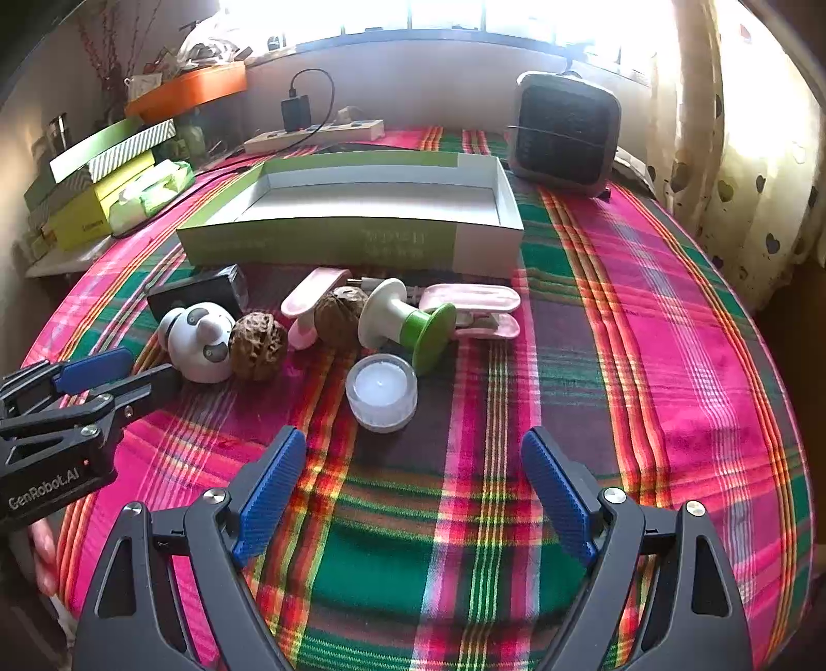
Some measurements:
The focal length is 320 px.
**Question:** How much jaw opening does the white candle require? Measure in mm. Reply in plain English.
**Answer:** In reality, the white candle is 27 millimetres wide.

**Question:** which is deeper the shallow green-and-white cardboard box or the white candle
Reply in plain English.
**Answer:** As for the shallow green-and-white cardboard box and the white candle, the farther away is the shallow green-and-white cardboard box.

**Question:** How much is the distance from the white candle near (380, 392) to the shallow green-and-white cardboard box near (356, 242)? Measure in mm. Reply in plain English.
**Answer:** In the real scene, the white candle and the shallow green-and-white cardboard box are separated by 100 millimetres, point to point.

